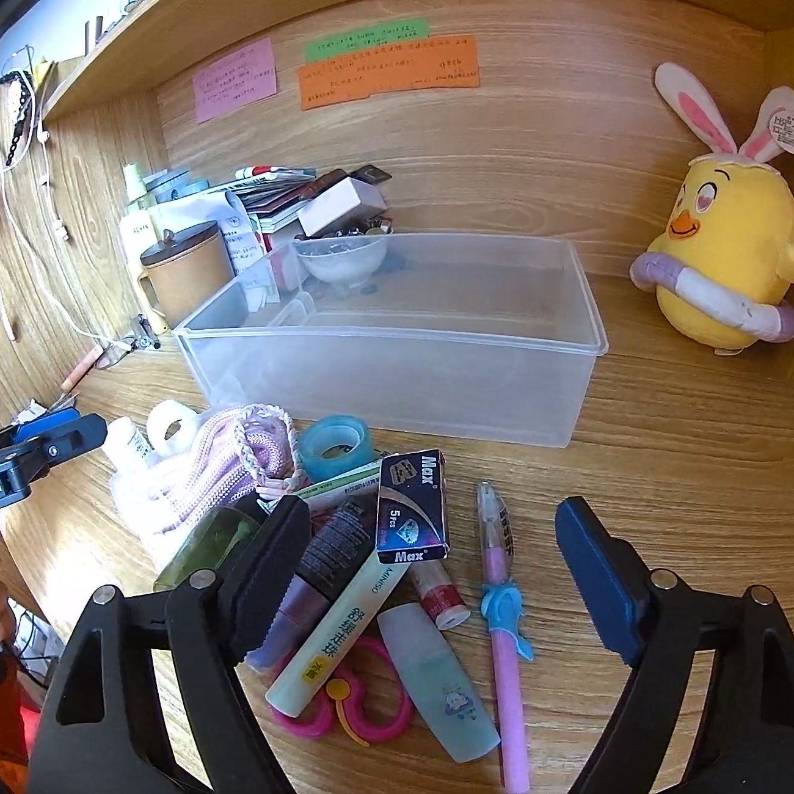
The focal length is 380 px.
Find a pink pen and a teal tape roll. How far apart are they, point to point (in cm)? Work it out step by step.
Pink pen: at (502, 604), depth ~ 13.9 cm
Teal tape roll: at (336, 442), depth ~ 19.8 cm
Gap in the image plane ~ 10.1 cm
Depth gap = 19.8 - 13.9 = 5.9 cm
Straight-line distance = sqrt(gap in the image plane**2 + depth gap**2) = sqrt(10.1**2 + 5.9**2) = 11.7 cm
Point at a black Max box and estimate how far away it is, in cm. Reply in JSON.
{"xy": [411, 507], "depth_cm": 14.6}
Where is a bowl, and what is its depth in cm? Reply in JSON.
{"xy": [340, 257], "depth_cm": 32.4}
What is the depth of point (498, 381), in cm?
18.5
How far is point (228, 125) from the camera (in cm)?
34.4
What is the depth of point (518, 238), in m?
0.273
